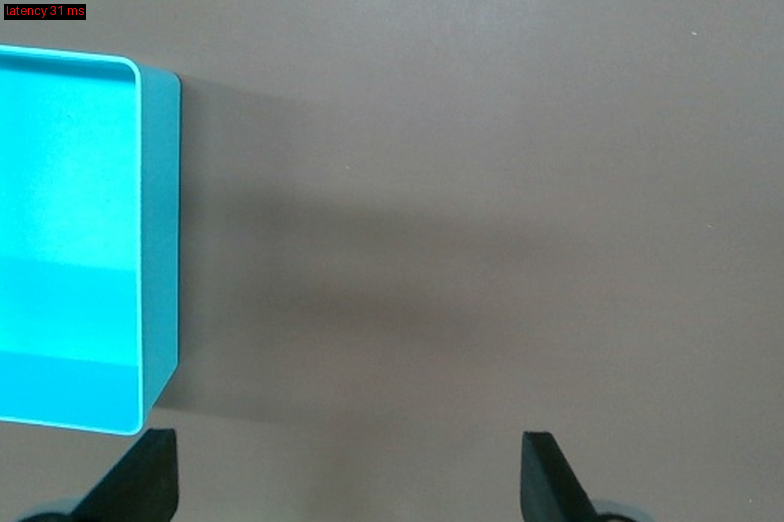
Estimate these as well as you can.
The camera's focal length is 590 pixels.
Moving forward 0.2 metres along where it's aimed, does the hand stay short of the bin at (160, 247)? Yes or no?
Yes.

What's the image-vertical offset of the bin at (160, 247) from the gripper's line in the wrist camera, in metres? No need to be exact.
Up: 0.01 metres.

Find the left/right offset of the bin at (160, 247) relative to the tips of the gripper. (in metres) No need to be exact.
Left: 0.19 metres.

